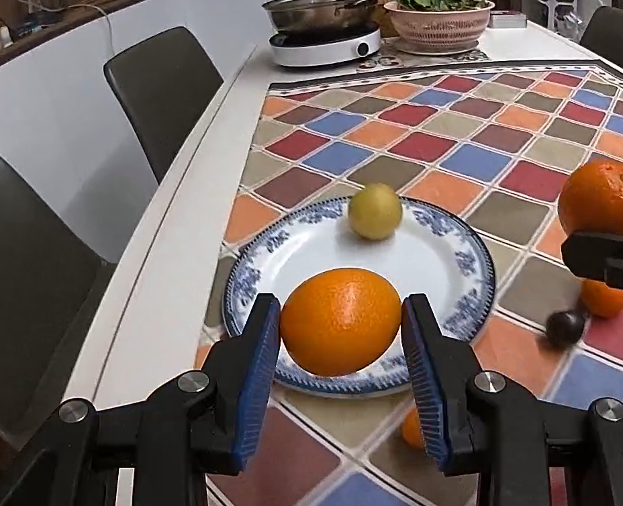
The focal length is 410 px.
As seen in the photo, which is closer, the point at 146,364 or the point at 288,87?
the point at 146,364

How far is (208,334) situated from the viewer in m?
0.32

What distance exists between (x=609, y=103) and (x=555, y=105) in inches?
4.27

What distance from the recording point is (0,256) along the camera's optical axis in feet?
1.85

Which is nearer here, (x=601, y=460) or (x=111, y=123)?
(x=601, y=460)

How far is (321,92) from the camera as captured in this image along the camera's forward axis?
684mm

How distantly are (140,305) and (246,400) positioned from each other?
319 millimetres

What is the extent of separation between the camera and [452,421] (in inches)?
2.73

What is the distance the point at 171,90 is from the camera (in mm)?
858

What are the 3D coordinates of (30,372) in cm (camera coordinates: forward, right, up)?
(56.6, -47.8, -21.8)

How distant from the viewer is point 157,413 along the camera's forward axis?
70mm

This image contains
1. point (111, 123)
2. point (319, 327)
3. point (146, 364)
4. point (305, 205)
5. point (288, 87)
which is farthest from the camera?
point (111, 123)

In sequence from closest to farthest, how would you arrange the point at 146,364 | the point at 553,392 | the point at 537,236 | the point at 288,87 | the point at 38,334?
1. the point at 553,392
2. the point at 146,364
3. the point at 537,236
4. the point at 38,334
5. the point at 288,87

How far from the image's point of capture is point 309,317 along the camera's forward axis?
11.0cm

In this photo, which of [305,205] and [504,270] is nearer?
[504,270]

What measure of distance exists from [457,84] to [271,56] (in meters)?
0.52

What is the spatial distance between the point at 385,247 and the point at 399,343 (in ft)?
0.35

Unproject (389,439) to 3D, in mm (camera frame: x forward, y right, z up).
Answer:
(234, 46, -116)

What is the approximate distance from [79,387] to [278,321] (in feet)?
0.90

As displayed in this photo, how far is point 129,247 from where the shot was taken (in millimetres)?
427

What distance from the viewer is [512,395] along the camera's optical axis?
0.228 ft

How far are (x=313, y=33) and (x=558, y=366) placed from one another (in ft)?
2.56

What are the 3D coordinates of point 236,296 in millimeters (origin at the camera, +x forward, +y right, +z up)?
(334, -61, -37)
